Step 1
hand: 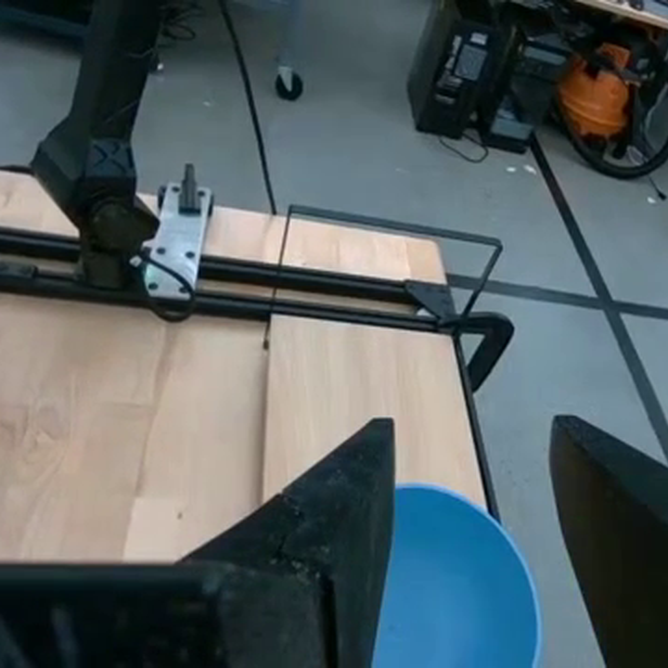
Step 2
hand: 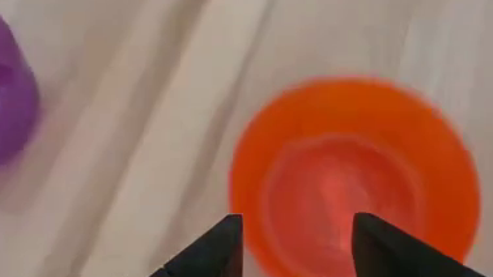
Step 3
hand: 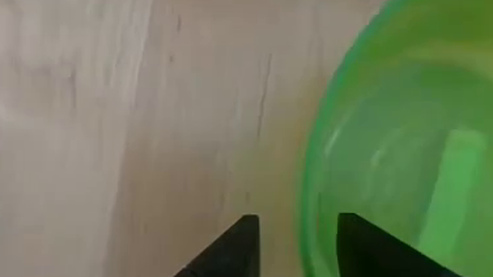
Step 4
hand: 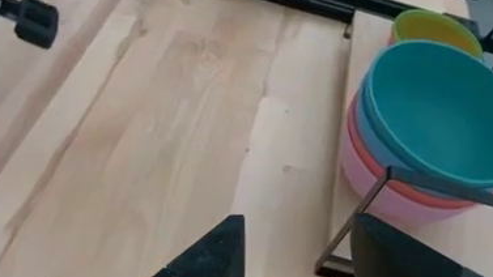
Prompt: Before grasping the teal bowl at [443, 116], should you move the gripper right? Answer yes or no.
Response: Yes

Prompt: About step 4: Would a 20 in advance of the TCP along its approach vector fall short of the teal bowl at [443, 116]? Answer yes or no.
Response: No

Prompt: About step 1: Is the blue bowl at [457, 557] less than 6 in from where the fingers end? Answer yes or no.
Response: No

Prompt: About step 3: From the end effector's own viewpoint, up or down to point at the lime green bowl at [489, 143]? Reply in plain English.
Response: To face the lime green bowl at [489, 143] head-on, the arm should shift in its camera frame up.

